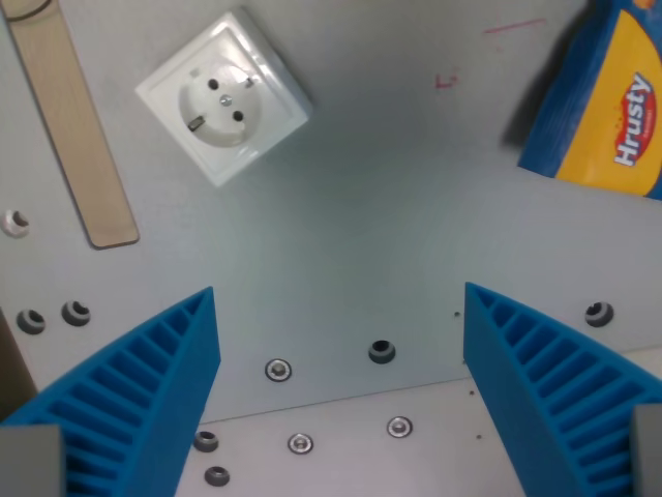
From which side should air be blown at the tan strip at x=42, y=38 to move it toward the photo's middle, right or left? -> Left
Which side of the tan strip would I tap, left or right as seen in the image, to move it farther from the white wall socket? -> Right
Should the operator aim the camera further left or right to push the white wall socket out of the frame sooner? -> Right
